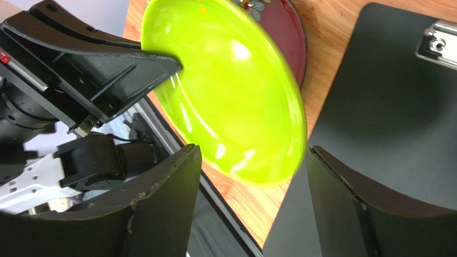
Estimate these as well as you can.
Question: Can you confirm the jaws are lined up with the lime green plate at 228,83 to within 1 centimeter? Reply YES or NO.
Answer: NO

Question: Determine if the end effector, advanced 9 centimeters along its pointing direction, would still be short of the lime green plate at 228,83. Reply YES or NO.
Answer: NO

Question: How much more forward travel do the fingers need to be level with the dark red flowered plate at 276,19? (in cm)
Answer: 18.8

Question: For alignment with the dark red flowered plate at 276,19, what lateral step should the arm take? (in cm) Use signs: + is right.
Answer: +2.5

